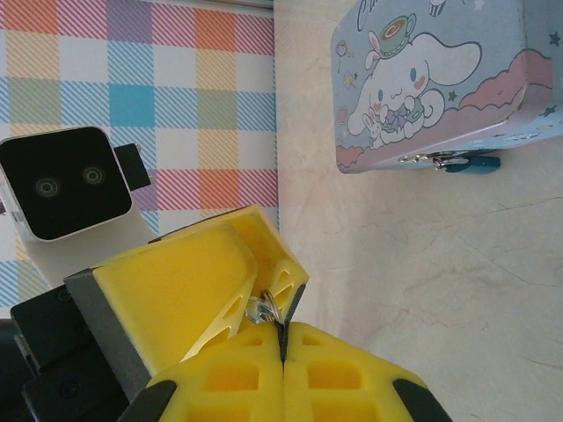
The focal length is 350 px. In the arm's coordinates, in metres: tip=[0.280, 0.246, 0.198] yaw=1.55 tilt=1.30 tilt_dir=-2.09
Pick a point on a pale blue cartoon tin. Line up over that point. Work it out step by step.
Pale blue cartoon tin: pixel (440, 79)
Going straight down, the gripper lands at: (282, 342)
Offset right in the picture ≈ -0.062 m, after correcting for the viewing angle (in raw pixels, the point is right of the landing spot)
Offset up in the picture ≈ 0.108 m
Picture right, in the arm's axes = (cos(yaw), sin(yaw)) = (cos(1.55), sin(1.55)) = (0.021, 1.000)
Picture up, in the arm's axes = (-sin(yaw), cos(yaw)) = (-1.000, 0.021)
Move = offset right × picture right + offset up × picture up = -0.062 × (0.021, 1.000) + 0.108 × (-1.000, 0.021) = (-0.109, -0.060) m
New position = tip + move = (0.280, 0.246) + (-0.109, -0.060) = (0.171, 0.186) m
Distance to move = √((-0.109)² + (-0.060)²) = 0.124 m
Lined up to begin with (within 0.02 m)? 0.124 ≥ 0.02, so no
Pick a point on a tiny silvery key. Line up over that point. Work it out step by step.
Tiny silvery key: pixel (262, 308)
Going straight down, the gripper lands at: (282, 342)
Offset right in the picture ≈ -0.005 m
Offset up in the picture ≈ 0.008 m
Picture right, in the arm's axes = (cos(yaw), sin(yaw)) = (cos(1.55), sin(1.55)) = (0.021, 1.000)
Picture up, in the arm's axes = (-sin(yaw), cos(yaw)) = (-1.000, 0.021)
Move = offset right × picture right + offset up × picture up = -0.005 × (0.021, 1.000) + 0.008 × (-1.000, 0.021) = (-0.008, -0.005) m
New position = tip + move = (0.280, 0.246) + (-0.008, -0.005) = (0.272, 0.241) m
Distance to move = √((-0.008)² + (-0.005)²) = 0.009 m
Lined up to begin with (within 0.02 m)? 0.009 < 0.02, so yes
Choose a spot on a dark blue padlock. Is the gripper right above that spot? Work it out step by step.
Dark blue padlock: pixel (472, 162)
Going straight down, the gripper lands at: (282, 342)
Offset right in the picture ≈ -0.092 m, after correcting for the viewing angle (in raw pixels, the point is right of the landing spot)
Offset up in the picture ≈ 0.069 m
Picture right, in the arm's axes = (cos(yaw), sin(yaw)) = (cos(1.55), sin(1.55)) = (0.021, 1.000)
Picture up, in the arm's axes = (-sin(yaw), cos(yaw)) = (-1.000, 0.021)
Move = offset right × picture right + offset up × picture up = -0.092 × (0.021, 1.000) + 0.069 × (-1.000, 0.021) = (-0.071, -0.091) m
New position = tip + move = (0.280, 0.246) + (-0.071, -0.091) = (0.209, 0.155) m
Distance to move = √((-0.071)² + (-0.091)²) = 0.115 m
Lined up (within 0.02 m)? 0.115 ≥ 0.02, so no
